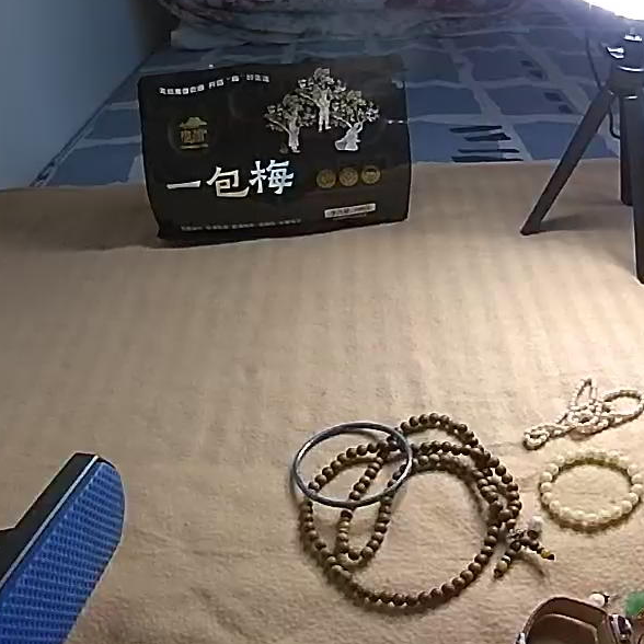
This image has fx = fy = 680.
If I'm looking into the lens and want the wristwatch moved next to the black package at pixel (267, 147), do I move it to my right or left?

right

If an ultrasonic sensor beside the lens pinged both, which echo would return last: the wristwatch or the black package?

the black package

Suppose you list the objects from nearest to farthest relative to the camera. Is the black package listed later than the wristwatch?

yes

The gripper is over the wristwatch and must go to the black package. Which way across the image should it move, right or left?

left

